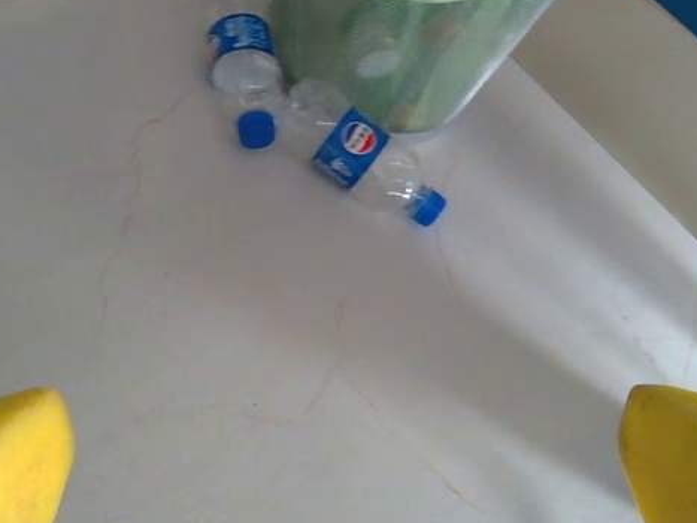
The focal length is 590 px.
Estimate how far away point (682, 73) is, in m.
0.658
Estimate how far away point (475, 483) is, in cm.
39.1
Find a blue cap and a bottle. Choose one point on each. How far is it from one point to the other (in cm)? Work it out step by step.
Blue cap: pixel (255, 124), depth ~ 46.5 cm
Bottle: pixel (326, 132), depth ~ 46.4 cm
Gap in the image plane ~ 5.6 cm
Depth gap = 46.5 - 46.4 = 0.1 cm
Distance = sqrt(gap in the image plane**2 + depth gap**2) = sqrt(5.6**2 + 0.1**2) = 5.6 cm
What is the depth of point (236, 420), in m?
0.362
